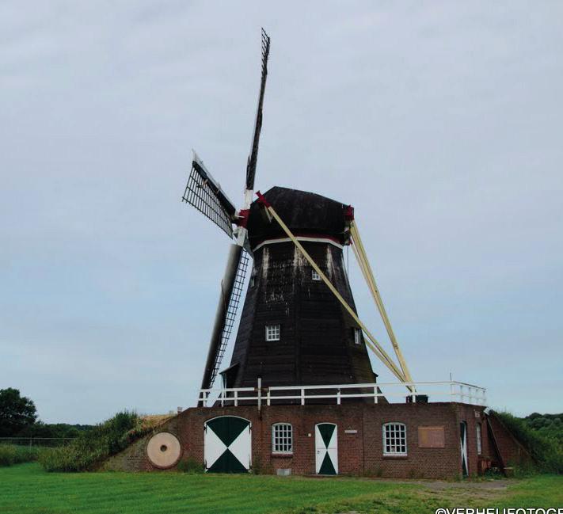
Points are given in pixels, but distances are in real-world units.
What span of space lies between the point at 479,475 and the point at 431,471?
96.5 inches

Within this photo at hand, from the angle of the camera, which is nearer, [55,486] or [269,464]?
[55,486]

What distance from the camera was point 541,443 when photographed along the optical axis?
28.5m

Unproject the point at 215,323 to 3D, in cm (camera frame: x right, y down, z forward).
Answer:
(-276, 280, 3014)

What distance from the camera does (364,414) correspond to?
25.6 meters

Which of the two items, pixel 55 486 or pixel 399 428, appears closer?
pixel 55 486

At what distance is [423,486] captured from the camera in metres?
21.3

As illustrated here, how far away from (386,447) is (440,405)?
240 cm

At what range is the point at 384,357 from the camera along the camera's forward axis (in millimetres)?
28547

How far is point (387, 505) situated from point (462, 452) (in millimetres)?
9198

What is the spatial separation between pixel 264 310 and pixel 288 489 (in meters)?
10.5

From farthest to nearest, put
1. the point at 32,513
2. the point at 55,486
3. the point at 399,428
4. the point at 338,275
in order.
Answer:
the point at 338,275
the point at 399,428
the point at 55,486
the point at 32,513

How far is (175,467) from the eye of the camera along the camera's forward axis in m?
27.4

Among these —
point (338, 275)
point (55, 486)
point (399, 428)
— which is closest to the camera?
point (55, 486)

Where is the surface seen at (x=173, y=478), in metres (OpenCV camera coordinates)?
(-3.59, 7.39, 23.91)

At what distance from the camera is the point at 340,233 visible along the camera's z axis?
30.8 m

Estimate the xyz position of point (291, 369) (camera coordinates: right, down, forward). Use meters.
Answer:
(0.37, 4.42, 28.17)

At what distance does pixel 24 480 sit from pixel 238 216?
13797 mm

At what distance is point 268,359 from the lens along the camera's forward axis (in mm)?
28781

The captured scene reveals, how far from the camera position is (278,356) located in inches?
1128

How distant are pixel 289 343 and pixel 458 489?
976cm

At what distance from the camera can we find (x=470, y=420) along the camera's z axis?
86.5 feet

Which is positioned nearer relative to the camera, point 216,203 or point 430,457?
point 430,457
